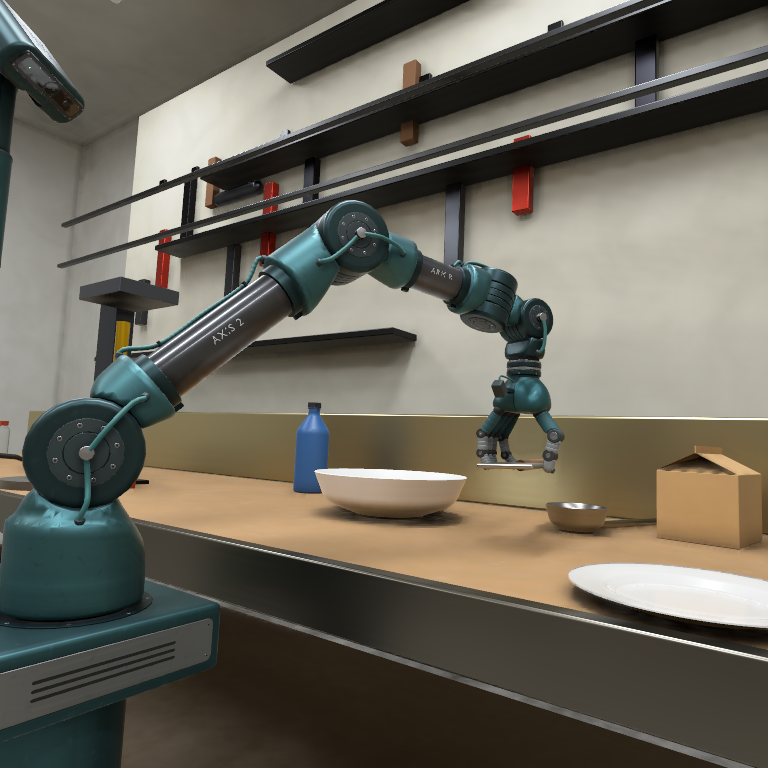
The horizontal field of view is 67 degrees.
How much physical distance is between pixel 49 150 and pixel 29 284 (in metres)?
1.274

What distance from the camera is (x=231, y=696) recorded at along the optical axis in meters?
1.420

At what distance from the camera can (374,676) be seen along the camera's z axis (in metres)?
1.579

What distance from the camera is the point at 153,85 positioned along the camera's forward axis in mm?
4503

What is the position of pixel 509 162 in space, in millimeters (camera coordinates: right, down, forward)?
(483, -852, 2215)

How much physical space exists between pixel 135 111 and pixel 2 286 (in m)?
1.886

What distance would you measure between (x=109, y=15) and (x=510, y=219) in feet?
10.634

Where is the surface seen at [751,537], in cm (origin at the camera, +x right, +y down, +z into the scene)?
(68.7, 28.7, 107.7)

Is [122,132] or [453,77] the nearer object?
[453,77]

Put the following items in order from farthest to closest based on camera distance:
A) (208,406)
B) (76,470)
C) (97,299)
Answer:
(208,406), (97,299), (76,470)

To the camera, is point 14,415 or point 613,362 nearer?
point 613,362

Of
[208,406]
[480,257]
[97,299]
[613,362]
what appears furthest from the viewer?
[208,406]

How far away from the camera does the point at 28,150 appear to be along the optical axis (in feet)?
16.891

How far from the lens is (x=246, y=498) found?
1.488 m

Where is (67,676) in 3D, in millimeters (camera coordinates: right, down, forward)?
(-311, 287, 566)

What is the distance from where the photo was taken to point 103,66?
4.294 meters

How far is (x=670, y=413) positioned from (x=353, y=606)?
1.522m

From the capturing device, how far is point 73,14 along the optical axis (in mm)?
3767

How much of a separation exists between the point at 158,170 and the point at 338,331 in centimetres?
208.7

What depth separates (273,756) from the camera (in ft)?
3.814

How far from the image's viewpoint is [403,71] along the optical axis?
8.659 feet

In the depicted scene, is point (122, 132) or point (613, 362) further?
point (122, 132)

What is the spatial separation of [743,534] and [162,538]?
1.023 metres
